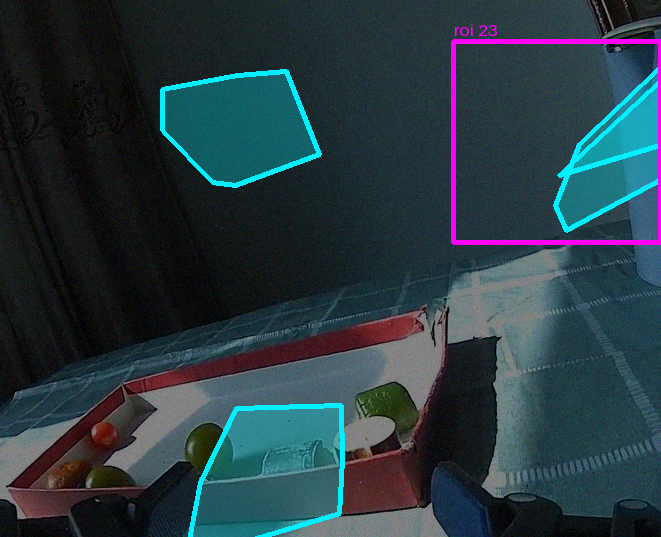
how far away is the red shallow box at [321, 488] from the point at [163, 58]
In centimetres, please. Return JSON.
{"estimate_cm": 149}

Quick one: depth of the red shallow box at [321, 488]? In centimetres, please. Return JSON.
{"estimate_cm": 24}

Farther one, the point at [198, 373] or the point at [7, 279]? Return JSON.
{"estimate": "point at [7, 279]"}

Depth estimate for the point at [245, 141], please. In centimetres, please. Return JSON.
{"estimate_cm": 137}

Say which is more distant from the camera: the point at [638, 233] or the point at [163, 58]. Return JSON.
{"estimate": "point at [163, 58]"}

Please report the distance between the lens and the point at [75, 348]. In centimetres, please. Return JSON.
{"estimate_cm": 112}

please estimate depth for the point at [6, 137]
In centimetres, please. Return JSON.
{"estimate_cm": 107}

